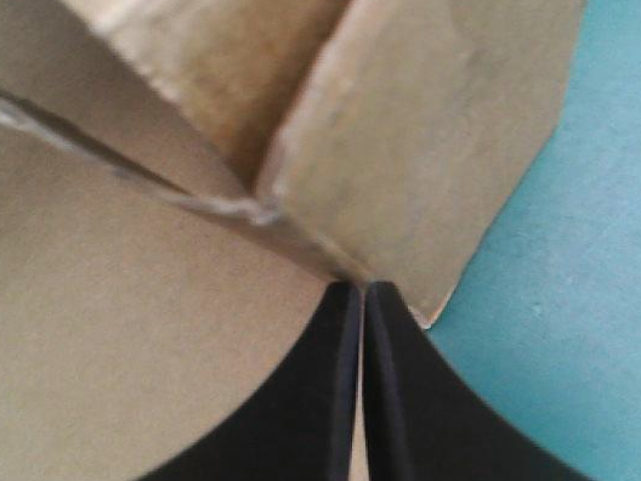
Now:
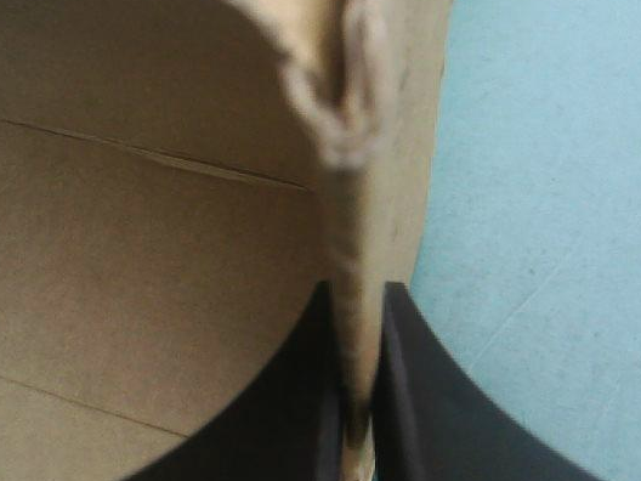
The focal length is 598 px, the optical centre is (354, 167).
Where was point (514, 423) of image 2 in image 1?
on the gripper
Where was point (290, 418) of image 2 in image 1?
on the gripper
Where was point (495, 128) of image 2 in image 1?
out of view
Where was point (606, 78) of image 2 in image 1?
out of view
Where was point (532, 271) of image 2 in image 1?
out of view
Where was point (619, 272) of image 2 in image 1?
out of view
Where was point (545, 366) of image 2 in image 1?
out of view
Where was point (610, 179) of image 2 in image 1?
out of view
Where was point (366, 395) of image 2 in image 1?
on the gripper
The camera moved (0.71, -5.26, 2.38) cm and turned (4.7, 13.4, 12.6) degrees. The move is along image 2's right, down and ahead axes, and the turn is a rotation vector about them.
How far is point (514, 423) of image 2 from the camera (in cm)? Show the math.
Same point in image 1: it moves with the camera, so can't triangulate
Depth by eye ~ 7.4 cm
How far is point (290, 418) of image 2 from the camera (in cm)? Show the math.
Same point in image 1: it moves with the camera, so can't triangulate
Depth by eye ~ 7.3 cm
